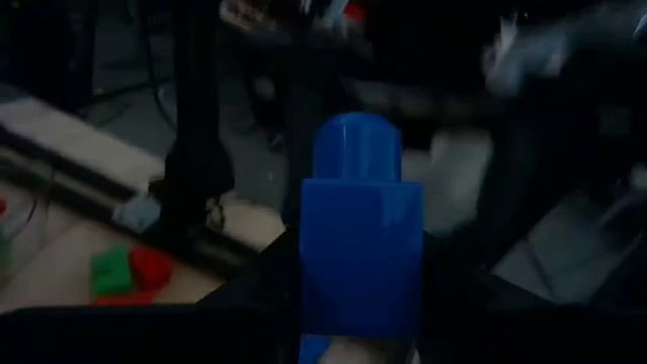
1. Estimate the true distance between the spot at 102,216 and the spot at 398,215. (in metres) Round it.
0.50 m.
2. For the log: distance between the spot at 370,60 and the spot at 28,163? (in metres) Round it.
0.57 m.
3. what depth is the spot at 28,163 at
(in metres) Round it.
0.48 m.
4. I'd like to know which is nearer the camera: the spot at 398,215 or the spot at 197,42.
The spot at 398,215.
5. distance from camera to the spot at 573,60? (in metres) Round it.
0.12 m.
